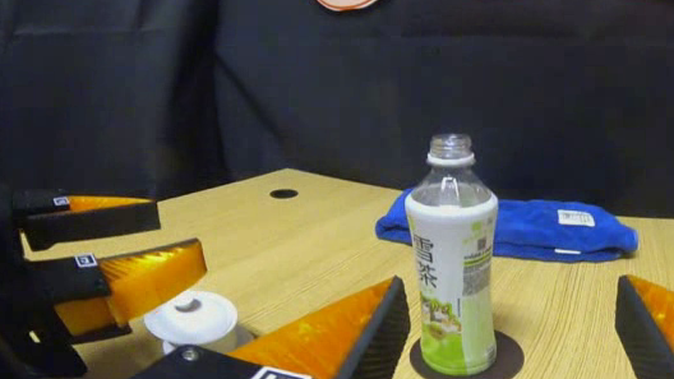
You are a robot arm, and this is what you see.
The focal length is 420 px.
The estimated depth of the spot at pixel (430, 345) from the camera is 11.1 in.
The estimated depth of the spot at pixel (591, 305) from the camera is 13.2 in.
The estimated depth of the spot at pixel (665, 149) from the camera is 15.6 in.
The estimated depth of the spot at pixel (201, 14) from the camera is 38.4 in.
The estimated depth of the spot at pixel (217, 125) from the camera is 43.0 in.
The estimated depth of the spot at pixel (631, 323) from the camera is 4.1 in.
